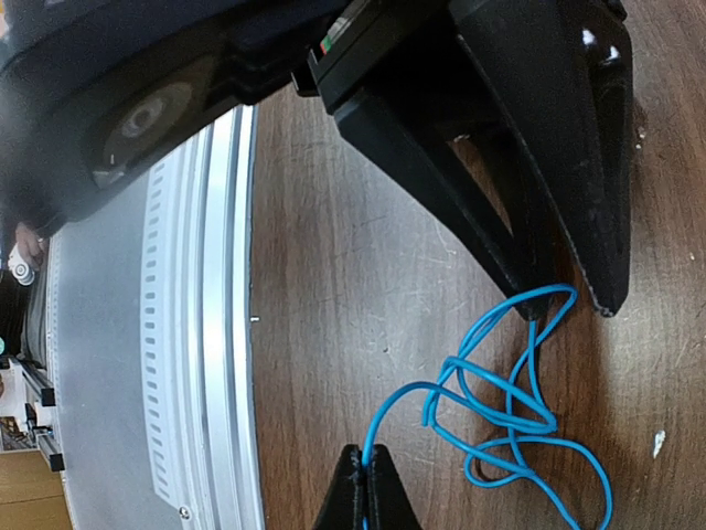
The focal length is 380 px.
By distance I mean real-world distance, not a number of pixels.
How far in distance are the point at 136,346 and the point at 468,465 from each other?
256 millimetres

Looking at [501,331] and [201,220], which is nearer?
[501,331]

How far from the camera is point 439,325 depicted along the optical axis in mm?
133

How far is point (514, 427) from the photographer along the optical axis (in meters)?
0.11

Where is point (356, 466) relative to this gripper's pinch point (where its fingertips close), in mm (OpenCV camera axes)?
(-2, -7, -14)

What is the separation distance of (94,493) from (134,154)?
517mm

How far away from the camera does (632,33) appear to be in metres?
0.10

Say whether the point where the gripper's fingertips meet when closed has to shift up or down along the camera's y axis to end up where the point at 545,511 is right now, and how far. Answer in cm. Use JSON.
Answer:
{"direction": "down", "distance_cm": 3.4}

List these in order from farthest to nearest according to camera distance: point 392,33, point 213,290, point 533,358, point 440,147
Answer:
point 213,290, point 533,358, point 440,147, point 392,33

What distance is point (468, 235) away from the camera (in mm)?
93

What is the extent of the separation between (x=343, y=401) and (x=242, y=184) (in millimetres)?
129

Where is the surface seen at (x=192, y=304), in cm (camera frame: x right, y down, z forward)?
(-10.3, 2.6, 21.5)

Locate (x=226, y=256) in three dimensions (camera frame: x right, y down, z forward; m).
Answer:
(-0.074, -0.003, 0.202)

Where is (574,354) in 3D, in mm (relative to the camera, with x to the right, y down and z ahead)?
(70, 30, 106)

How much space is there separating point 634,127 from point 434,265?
0.09 meters

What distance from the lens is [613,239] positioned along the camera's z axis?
0.07m

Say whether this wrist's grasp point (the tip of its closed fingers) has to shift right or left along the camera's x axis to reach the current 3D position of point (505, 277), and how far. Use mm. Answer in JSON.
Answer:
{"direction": "right", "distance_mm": 37}

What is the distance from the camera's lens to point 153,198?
10.28 inches

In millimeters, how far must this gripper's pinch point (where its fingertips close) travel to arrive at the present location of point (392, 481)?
22

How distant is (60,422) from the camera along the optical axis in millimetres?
420

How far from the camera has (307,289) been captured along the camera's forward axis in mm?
168

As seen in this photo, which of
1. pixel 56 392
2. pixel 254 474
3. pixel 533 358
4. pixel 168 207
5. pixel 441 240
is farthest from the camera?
pixel 56 392

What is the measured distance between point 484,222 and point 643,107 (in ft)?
0.27

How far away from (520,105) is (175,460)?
27.9 centimetres

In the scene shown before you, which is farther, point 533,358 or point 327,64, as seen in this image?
point 533,358

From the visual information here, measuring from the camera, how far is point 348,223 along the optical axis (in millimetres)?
160
